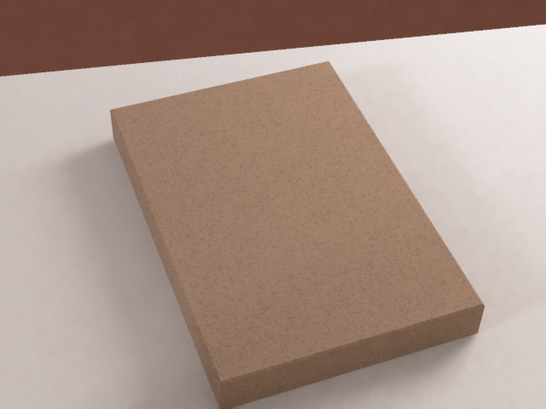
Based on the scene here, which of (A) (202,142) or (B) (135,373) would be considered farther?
(A) (202,142)

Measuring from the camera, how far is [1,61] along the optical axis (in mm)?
2498

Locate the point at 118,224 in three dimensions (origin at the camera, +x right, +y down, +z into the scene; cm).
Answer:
(-7.0, 0.9, 48.6)

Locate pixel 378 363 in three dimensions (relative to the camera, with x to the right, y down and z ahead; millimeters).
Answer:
(43, 65, 435)

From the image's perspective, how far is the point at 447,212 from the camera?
49.5 cm

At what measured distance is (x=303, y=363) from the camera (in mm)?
415

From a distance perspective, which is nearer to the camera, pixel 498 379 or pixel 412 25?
pixel 498 379

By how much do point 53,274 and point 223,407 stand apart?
102 mm

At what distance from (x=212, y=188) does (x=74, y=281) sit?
0.072 m

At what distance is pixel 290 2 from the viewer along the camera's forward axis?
2680 mm

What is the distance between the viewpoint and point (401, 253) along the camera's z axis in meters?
0.451

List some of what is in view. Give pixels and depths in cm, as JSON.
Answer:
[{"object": "box", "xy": [288, 233], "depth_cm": 45.7}]

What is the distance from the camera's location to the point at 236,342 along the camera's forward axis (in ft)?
1.370

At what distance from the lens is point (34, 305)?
45.3cm

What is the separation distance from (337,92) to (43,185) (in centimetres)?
14.7

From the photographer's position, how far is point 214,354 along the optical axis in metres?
0.413

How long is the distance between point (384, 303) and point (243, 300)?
0.057 m

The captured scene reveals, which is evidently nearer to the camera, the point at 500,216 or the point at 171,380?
the point at 171,380
